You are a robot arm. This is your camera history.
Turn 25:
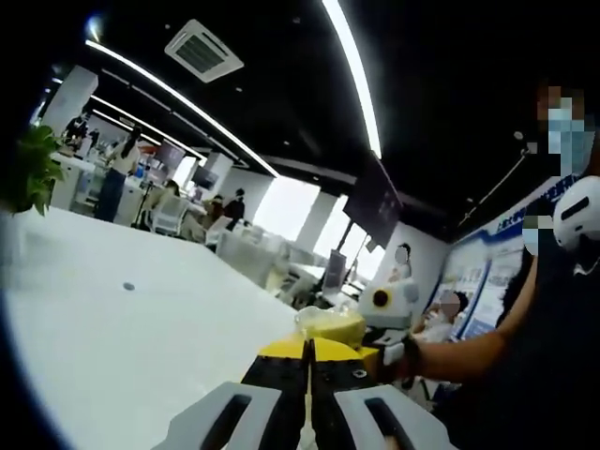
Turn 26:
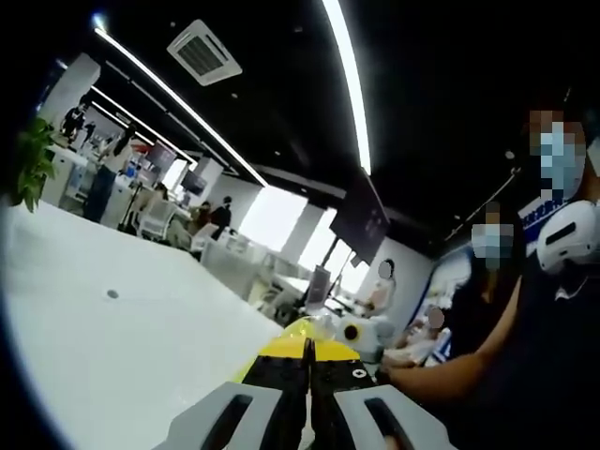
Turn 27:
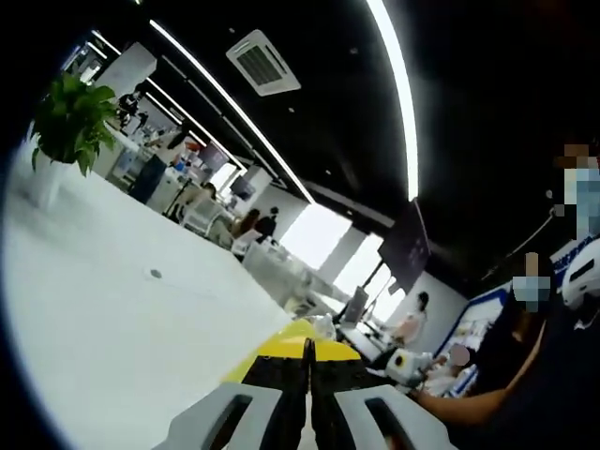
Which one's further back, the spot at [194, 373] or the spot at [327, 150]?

I'd go with the spot at [327, 150].

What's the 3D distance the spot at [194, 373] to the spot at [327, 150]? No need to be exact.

My estimate is 366 centimeters.

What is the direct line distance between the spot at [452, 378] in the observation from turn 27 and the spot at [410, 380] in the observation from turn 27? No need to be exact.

About 153 centimeters.

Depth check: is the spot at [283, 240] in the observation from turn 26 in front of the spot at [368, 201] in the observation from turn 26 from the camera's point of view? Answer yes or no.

no

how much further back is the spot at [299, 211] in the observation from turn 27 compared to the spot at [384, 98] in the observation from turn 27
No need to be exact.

Roughly 448 centimeters.

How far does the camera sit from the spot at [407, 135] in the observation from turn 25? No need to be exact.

Looks like 212 centimeters.

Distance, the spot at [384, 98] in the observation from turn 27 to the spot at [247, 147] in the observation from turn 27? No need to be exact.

About 460 centimeters apart.

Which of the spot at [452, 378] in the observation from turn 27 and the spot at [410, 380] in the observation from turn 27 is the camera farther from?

the spot at [452, 378] in the observation from turn 27

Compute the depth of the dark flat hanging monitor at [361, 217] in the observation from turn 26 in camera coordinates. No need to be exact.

Somewhere near 103 centimeters.

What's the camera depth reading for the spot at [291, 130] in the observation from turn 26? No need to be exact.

That's 293 centimeters.

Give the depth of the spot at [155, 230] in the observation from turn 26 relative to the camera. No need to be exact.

Approximately 221 centimeters.

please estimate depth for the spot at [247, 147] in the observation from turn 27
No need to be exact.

515 centimeters.

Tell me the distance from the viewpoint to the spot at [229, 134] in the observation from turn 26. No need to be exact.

Depth: 367 centimeters.

